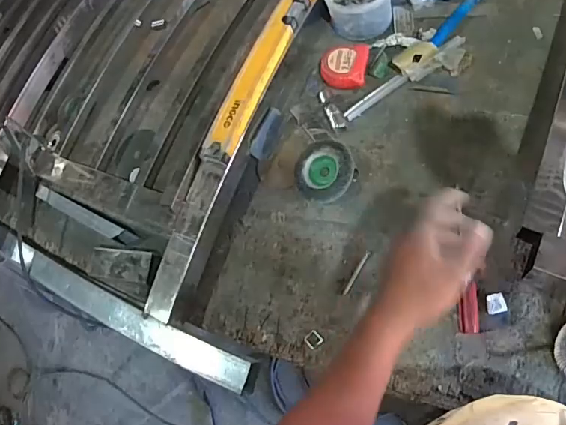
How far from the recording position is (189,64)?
0.837 m

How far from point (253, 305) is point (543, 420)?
0.425m

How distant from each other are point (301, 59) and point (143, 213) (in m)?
0.374

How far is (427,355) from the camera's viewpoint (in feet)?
1.861

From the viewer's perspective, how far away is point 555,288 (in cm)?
54.9

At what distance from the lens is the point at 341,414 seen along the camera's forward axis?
36.8cm

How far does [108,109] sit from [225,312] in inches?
19.35

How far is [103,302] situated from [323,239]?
1.191 feet

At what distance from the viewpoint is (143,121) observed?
853mm

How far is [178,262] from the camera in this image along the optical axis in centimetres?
66.8

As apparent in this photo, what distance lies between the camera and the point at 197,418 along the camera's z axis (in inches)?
50.00

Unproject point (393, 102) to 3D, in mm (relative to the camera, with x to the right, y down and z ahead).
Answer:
(171, -177, 708)

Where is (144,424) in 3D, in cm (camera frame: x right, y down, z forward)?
(-46.9, 63.9, 129.8)

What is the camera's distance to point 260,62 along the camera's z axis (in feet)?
2.339

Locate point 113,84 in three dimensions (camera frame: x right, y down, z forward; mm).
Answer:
(-368, -262, 901)

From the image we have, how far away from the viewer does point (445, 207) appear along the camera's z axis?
1.385 feet

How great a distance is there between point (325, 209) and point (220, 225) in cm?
16.4
